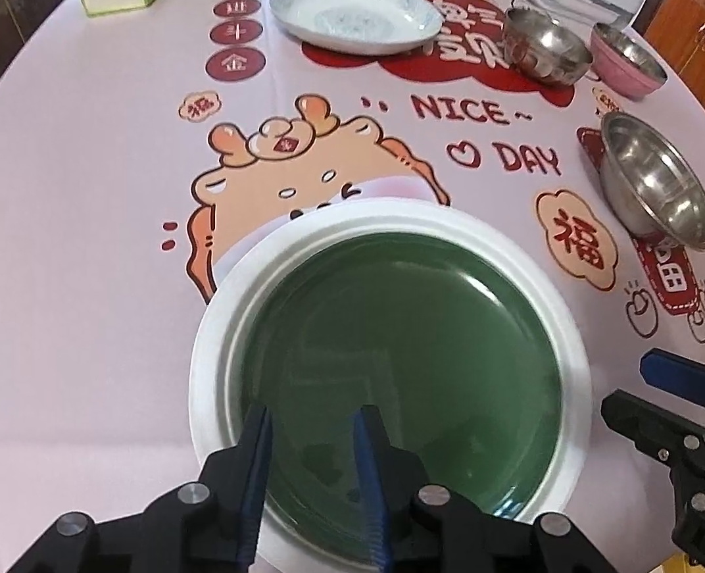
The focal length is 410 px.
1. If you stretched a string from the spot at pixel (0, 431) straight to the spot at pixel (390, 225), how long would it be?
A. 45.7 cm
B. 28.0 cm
B
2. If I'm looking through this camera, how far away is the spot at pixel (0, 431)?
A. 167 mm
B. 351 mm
A
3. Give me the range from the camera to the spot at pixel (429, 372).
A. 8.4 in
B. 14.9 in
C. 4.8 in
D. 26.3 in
A
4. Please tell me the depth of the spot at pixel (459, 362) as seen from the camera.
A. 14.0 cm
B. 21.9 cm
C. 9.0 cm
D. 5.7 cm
B
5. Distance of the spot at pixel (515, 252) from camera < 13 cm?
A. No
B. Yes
A
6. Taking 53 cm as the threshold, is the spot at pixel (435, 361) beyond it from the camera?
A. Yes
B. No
B
